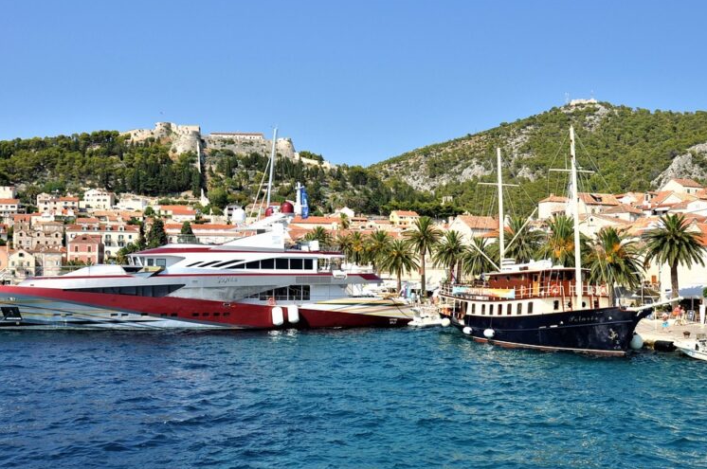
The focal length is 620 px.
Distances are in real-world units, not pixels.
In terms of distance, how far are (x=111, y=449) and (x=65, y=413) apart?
176 inches

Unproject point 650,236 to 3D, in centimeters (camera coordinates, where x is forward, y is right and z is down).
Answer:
(3905, 1922, 14)

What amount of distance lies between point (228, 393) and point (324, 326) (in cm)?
1971

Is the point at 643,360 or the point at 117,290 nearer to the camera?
the point at 643,360

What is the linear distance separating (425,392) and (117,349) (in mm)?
17500

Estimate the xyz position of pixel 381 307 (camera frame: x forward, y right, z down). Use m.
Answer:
(42.62, 1.96, 5.11)

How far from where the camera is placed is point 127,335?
36.6 metres

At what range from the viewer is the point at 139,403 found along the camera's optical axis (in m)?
20.2

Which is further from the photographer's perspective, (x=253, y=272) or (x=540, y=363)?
(x=253, y=272)

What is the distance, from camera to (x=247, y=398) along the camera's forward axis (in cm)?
2122

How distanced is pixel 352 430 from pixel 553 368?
13.2 metres

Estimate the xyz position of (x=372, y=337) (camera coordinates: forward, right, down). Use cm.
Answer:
(3751, 120, 636)

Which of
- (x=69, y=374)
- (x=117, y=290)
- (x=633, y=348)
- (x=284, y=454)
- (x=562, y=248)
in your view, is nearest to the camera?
(x=284, y=454)

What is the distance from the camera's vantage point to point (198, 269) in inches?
1532

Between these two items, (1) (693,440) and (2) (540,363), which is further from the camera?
(2) (540,363)

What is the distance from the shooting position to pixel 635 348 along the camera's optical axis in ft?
100

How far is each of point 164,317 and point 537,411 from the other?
25.8 metres

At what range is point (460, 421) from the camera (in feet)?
60.5

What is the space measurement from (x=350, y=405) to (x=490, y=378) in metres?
7.40

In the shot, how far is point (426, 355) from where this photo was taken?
102 ft

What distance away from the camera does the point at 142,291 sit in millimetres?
38428

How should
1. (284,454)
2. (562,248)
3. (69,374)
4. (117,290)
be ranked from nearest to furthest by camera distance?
1. (284,454)
2. (69,374)
3. (117,290)
4. (562,248)

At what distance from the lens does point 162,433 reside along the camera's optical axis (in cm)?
1675
